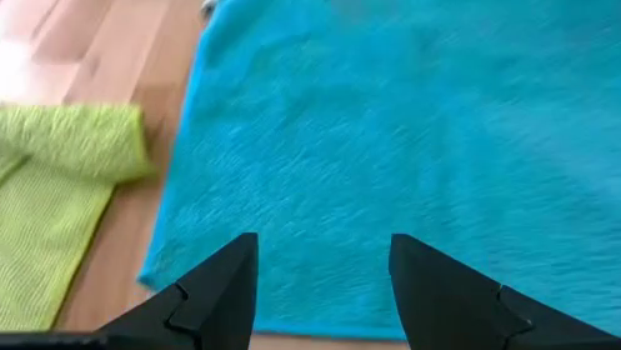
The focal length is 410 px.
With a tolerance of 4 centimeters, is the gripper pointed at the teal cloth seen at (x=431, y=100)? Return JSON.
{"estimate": false}
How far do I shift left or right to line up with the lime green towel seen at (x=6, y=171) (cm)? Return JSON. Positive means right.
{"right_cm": -17.0}
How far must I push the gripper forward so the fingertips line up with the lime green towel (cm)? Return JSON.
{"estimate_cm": 11.4}
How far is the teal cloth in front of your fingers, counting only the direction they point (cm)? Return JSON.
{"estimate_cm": 14.8}
